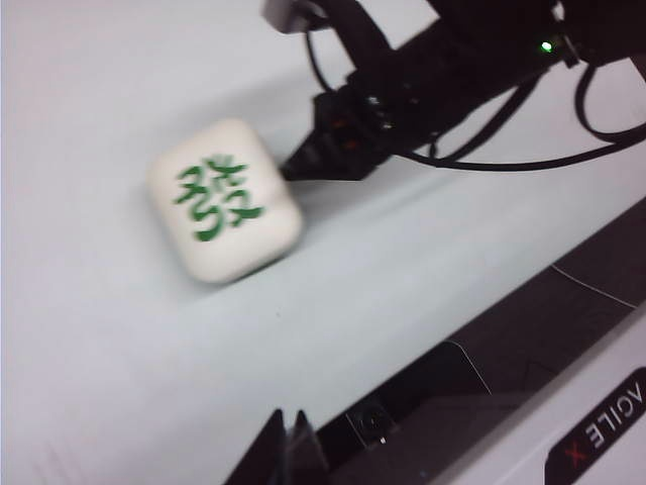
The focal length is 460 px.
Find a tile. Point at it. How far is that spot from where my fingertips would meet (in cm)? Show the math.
Where the fingertips would meet: at (286, 427), depth ≈ 9.5 cm
Tile: at (223, 198), depth ≈ 30.8 cm
Forward = object depth - fingertip depth = 30.8 - 9.5 = 21.3 cm
Right of the fingertips ≈ -6.3 cm
Down from the fingertips ≈ -6.8 cm
Total distance = sqrt(forward^2 + right^2 + down^2) = sqrt(21.3^2 + (-6.3)^2 + (-6.8)^2) = 23.2 cm
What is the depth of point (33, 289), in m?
0.320
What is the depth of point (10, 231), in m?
0.325
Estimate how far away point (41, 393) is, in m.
0.305
